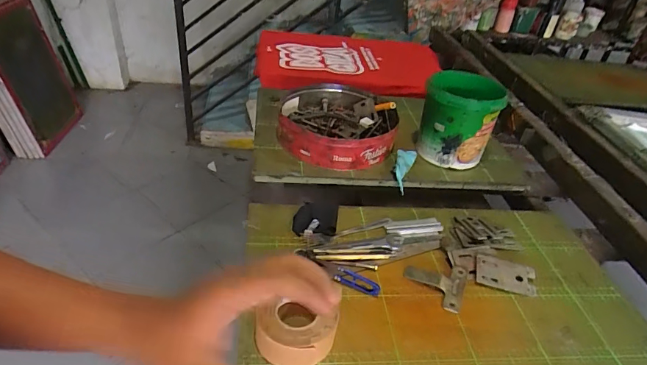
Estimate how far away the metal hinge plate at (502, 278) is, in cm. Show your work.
Opposite edges: (475, 270), (535, 286)
Actual size ~ 9.7 cm
Size in pixels = sqrt((535 - 475)**2 + (286 - 270)**2) = 62 px
Focal length ~ 410 px
Depth = focal length * actual size / size in pixels = 410 * 9.7 / 62 = 64.1 cm
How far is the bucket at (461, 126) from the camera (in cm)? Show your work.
Opposite edges: (467, 71), (450, 169)
Actual size ~ 21.5 cm
Size in pixels = sqrt((467 - 450)**2 + (169 - 71)**2) = 99 px
Depth = focal length * actual size / size in pixels = 410 * 21.5 / 99 = 89.0 cm
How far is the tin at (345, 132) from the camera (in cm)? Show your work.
Opposite edges: (277, 125), (398, 125)
Actual size ~ 27.2 cm
Size in pixels = 398 - 277 = 121 px
Depth = focal length * actual size / size in pixels = 410 * 27.2 / 121 = 92.2 cm
